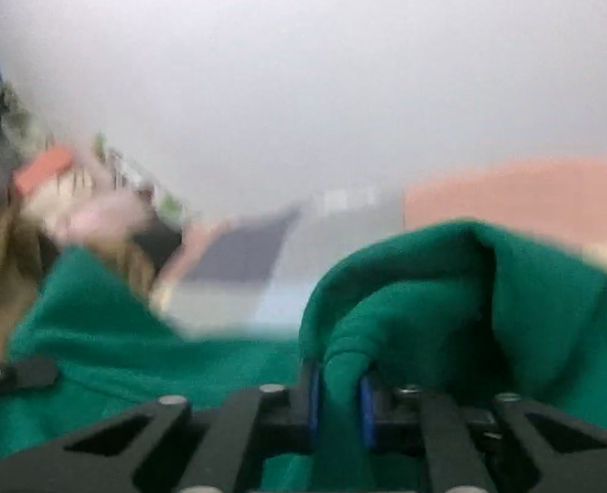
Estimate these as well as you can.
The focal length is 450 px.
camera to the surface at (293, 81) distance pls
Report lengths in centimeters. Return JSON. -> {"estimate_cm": 152.7}
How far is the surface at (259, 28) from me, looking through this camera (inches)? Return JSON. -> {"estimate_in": 57.2}
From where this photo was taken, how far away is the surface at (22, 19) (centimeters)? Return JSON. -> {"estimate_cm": 168.0}
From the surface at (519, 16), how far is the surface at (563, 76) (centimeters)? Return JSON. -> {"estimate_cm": 23.8}
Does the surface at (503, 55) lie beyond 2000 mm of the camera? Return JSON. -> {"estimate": false}
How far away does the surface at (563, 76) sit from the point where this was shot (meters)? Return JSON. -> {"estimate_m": 1.192}
